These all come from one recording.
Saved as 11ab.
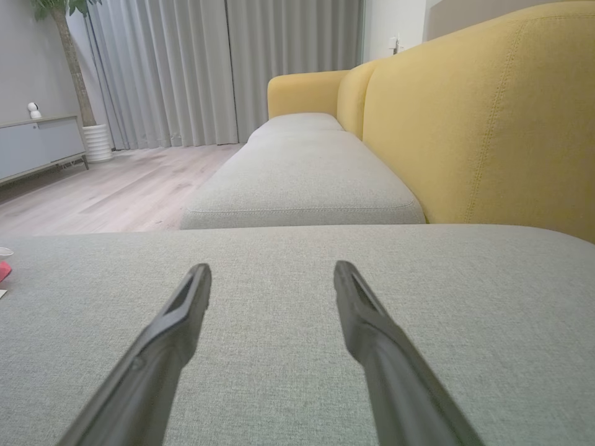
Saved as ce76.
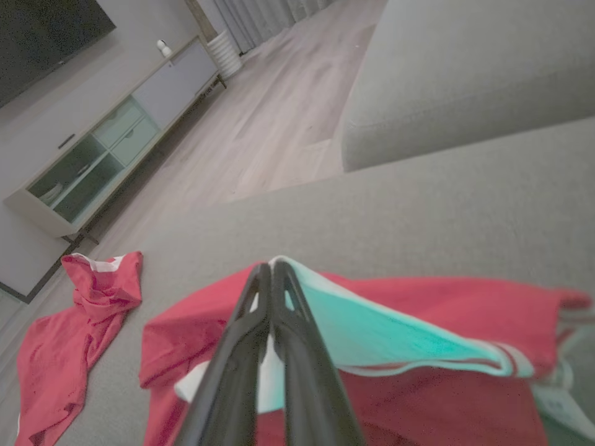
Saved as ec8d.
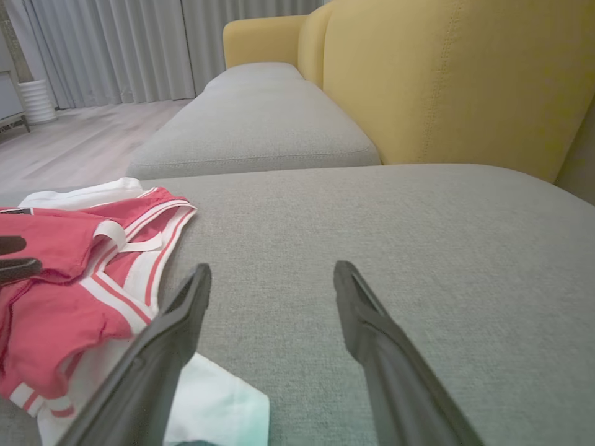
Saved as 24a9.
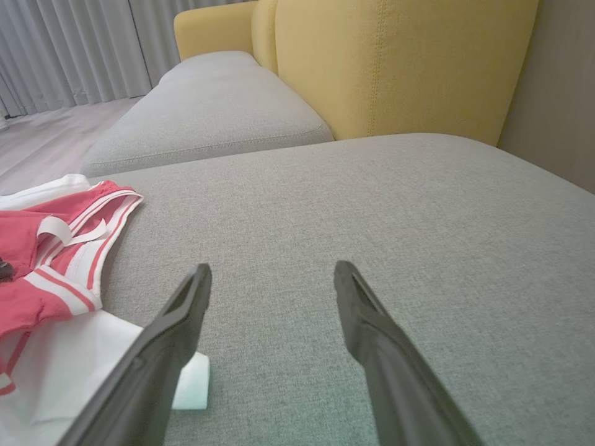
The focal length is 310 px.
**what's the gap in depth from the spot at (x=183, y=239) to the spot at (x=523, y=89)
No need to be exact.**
~37cm

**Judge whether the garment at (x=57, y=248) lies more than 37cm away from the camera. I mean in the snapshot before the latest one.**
nope

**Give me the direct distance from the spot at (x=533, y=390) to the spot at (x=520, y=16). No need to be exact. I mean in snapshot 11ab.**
~59cm

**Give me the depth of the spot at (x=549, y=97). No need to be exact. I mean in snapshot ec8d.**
~55cm

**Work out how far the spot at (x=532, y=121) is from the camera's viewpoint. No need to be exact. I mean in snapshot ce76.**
~43cm

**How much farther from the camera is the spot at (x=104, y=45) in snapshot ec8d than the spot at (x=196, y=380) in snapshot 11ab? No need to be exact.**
296cm

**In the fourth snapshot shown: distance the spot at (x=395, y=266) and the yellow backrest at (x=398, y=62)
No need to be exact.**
~46cm

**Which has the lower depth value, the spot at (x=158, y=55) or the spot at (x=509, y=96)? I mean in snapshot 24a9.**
the spot at (x=509, y=96)

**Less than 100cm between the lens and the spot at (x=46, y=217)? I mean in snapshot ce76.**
nope

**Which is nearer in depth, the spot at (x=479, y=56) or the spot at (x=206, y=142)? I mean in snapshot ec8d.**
the spot at (x=479, y=56)

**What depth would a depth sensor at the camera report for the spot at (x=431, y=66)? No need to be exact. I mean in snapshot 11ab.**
~77cm

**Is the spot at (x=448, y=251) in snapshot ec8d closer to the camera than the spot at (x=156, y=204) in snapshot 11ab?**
yep

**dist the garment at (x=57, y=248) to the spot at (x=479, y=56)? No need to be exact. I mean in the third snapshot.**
~62cm

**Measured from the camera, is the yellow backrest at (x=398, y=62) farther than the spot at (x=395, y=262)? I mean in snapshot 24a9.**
yep

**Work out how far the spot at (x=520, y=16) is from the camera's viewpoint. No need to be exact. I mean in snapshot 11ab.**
~54cm

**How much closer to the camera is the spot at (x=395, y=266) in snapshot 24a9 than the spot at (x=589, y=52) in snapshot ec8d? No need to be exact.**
30cm

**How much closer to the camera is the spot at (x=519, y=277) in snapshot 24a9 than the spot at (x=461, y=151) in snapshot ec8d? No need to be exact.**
38cm

